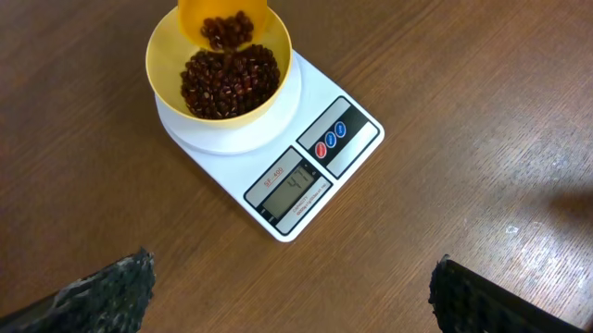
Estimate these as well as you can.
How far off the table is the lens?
0.301 m
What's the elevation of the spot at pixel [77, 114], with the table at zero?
0.000 m
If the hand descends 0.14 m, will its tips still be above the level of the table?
yes
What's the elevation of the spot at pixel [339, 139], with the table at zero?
0.019 m
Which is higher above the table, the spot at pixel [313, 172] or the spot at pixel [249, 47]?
the spot at pixel [249, 47]
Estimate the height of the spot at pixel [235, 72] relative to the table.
0.054 m
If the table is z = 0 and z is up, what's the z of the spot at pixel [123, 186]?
0.000 m
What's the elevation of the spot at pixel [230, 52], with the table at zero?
0.053 m
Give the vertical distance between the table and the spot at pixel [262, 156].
0.024 m
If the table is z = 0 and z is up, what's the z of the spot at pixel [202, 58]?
0.048 m
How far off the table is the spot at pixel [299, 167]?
0.020 m
